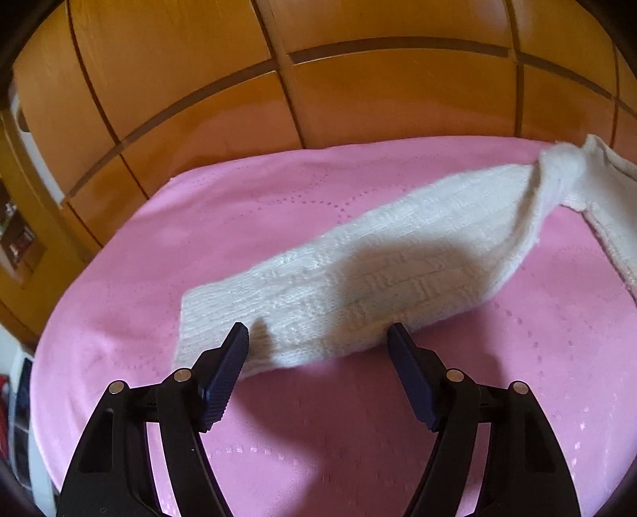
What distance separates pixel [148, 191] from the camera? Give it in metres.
0.432 m

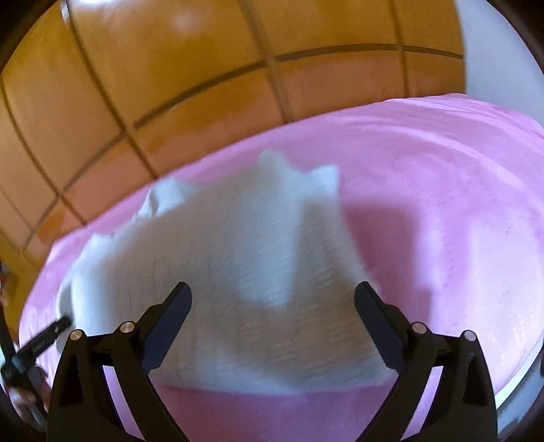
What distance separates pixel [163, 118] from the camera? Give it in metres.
0.414 m

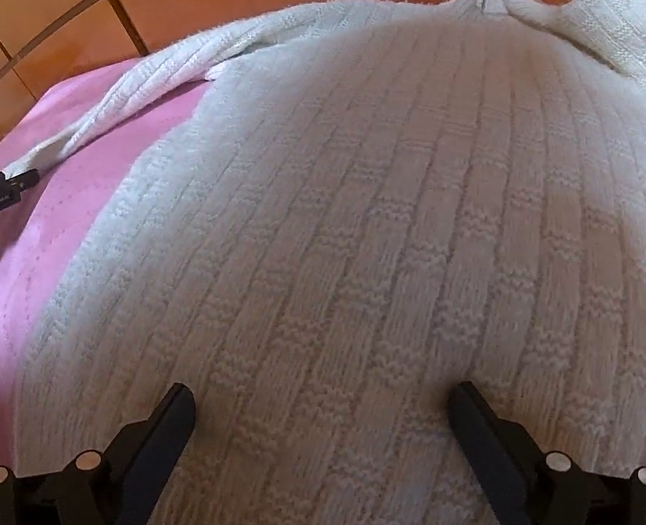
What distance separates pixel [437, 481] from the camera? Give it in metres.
0.081 m

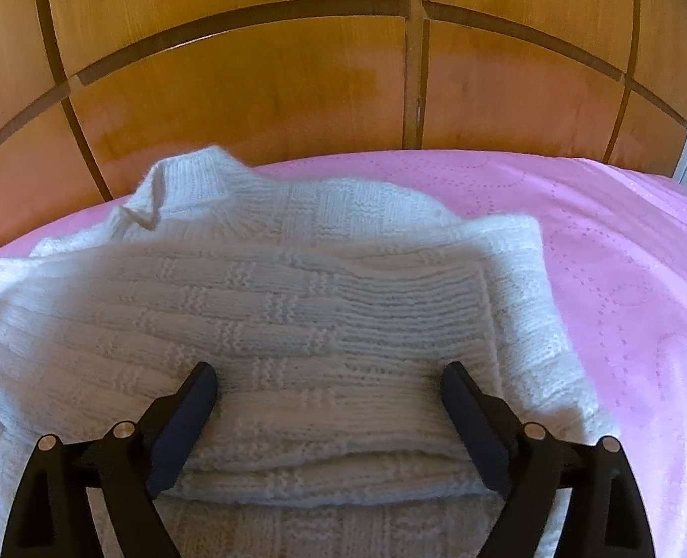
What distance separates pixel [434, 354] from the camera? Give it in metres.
0.113 m

